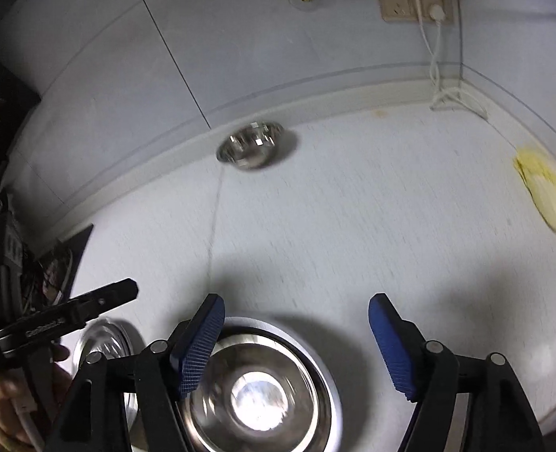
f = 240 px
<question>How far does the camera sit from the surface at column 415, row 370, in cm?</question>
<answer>6.1cm</answer>
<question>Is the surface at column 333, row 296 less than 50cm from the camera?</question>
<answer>yes</answer>
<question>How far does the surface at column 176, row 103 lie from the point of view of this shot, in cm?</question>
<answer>42.1cm</answer>
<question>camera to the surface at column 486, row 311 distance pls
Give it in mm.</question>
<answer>162mm</answer>
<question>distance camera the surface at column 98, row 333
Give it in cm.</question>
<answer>26.7cm</answer>
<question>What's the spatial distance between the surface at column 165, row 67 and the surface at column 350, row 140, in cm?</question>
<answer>37.6cm</answer>
